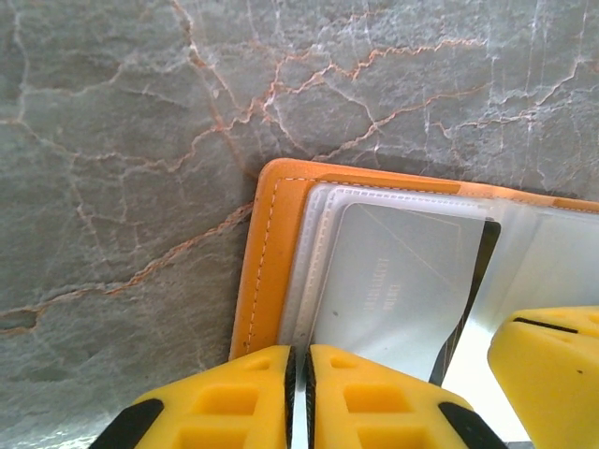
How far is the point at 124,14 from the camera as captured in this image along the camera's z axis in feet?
0.204

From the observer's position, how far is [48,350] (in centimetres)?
7.5

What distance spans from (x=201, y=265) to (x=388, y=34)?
0.223ft

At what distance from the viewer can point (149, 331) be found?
8.3 cm

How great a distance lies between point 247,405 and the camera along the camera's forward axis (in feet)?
0.231

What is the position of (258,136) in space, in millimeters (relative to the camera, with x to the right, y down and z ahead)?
(-8, -19, 79)

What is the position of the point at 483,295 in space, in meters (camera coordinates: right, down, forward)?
(0.060, 0.022, 0.116)

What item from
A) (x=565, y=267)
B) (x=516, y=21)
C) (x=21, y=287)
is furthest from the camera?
(x=565, y=267)

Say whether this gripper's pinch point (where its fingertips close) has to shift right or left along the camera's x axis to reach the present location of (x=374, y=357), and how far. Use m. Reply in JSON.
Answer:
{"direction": "right", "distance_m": 0.022}

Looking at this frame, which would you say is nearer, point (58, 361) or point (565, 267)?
point (58, 361)

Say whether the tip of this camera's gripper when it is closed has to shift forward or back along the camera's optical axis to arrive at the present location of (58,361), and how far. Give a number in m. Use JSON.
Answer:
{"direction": "back", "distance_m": 0.017}

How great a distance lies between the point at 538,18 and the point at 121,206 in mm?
119

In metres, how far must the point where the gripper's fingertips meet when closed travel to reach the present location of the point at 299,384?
0.006

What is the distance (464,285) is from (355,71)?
0.069 m

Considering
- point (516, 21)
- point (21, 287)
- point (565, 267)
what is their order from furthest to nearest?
1. point (565, 267)
2. point (516, 21)
3. point (21, 287)

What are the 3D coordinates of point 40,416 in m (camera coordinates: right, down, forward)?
(-0.055, 0.042, 0.079)

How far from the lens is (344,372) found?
0.074 metres

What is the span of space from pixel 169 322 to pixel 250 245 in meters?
0.026

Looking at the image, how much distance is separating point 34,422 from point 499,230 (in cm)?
12.8

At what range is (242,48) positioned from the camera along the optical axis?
0.072 m

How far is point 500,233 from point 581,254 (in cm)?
4.8

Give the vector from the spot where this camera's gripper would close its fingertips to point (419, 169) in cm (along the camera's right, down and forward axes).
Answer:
(3.3, -5.0, 0.8)

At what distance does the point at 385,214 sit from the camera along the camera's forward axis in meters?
0.090

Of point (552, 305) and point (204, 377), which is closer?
point (204, 377)

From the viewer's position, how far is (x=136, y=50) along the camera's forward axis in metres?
0.065

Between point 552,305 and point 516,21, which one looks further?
point 552,305

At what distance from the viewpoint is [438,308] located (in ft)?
0.351
